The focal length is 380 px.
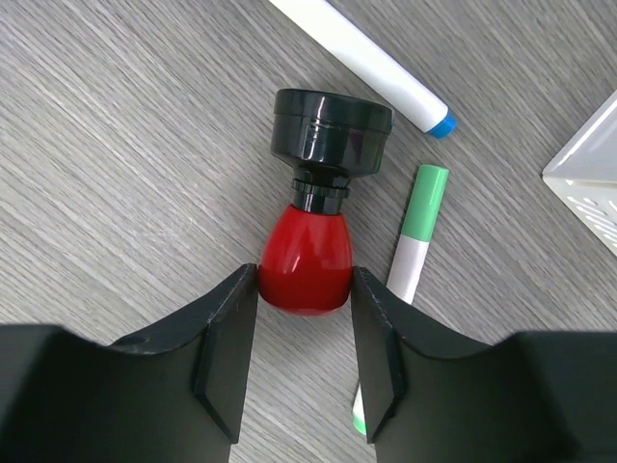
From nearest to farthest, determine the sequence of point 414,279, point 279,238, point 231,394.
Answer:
1. point 231,394
2. point 279,238
3. point 414,279

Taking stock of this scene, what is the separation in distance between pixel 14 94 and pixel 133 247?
7.1cm

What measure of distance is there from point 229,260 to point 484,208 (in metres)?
0.112

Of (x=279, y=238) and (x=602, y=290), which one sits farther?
(x=602, y=290)

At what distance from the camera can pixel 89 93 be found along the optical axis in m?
0.142

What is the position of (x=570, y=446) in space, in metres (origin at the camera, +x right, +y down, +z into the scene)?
(0.022, 0.018, 0.031)

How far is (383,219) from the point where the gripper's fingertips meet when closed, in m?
0.043

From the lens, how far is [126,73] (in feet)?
0.466

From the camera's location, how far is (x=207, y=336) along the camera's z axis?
0.083 m

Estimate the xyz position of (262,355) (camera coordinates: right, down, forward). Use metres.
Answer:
(-0.021, 0.056, 0.168)

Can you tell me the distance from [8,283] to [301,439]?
0.475 feet

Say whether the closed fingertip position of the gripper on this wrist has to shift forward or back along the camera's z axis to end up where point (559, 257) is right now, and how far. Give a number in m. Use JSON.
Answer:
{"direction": "forward", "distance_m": 0.022}

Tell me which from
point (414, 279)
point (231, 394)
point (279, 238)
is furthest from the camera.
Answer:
point (414, 279)

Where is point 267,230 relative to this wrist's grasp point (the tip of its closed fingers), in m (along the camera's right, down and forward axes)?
(-0.015, -0.018, 0.009)

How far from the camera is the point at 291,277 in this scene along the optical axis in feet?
0.426

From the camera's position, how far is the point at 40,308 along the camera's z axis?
15.6 centimetres

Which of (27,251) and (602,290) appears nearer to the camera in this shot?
(27,251)

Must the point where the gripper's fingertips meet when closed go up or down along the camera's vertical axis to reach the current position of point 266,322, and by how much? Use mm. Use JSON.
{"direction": "down", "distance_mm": 22}

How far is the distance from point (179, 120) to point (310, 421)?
0.145 meters

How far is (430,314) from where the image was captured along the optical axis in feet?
0.562

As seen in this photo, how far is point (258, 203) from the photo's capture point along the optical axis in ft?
0.510

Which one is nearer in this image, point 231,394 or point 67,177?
point 231,394

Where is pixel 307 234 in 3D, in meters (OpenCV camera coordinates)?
(-0.001, 0.001, 0.132)

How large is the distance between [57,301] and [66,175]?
53 millimetres

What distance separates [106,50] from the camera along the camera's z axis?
14.0 cm

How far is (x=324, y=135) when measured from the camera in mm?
117
